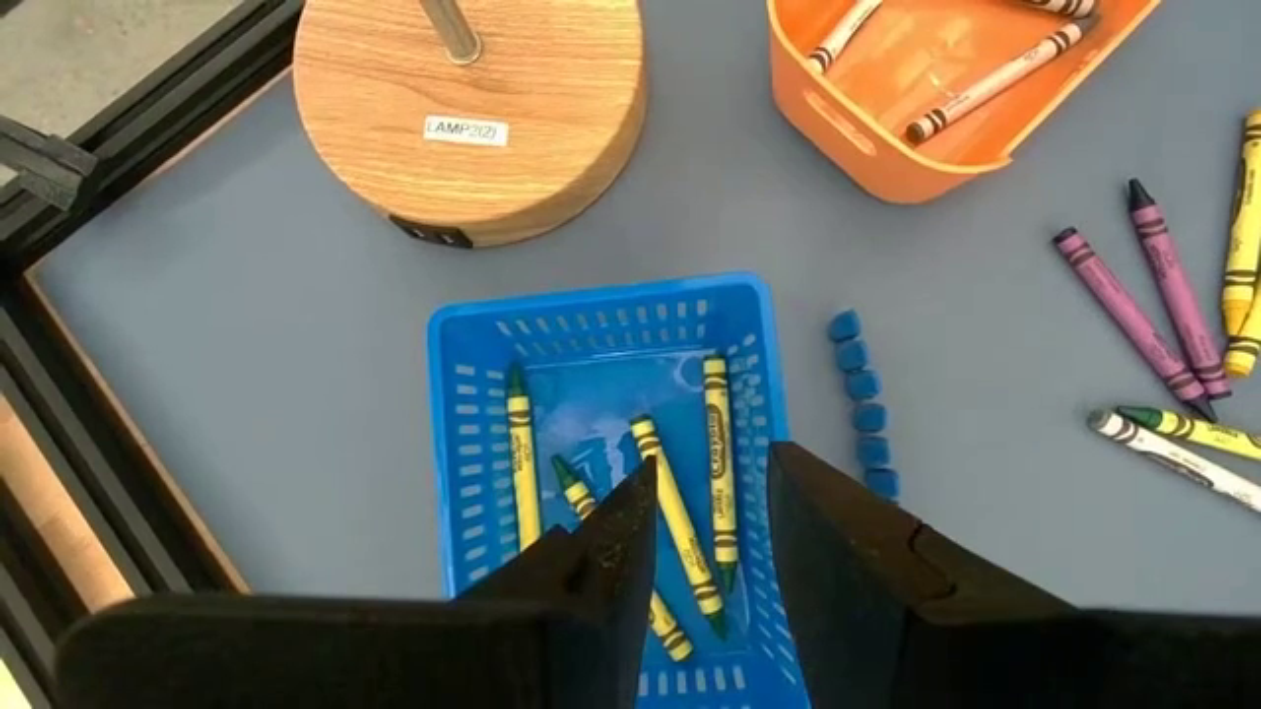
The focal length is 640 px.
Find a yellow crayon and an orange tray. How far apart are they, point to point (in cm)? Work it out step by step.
Yellow crayon: at (680, 528), depth ≈ 24.6 cm
Orange tray: at (930, 46), depth ≈ 26.6 cm
Gap in the image plane ≈ 22.4 cm
Depth gap = 26.6 - 24.6 = 2.0 cm
Straight-line distance = sqrt(gap in the image plane^2 + depth gap^2) = sqrt(22.4^2 + 2.0^2) = 22.5 cm
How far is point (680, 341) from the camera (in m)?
0.251
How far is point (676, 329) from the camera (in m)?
0.239
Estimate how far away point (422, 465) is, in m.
0.263
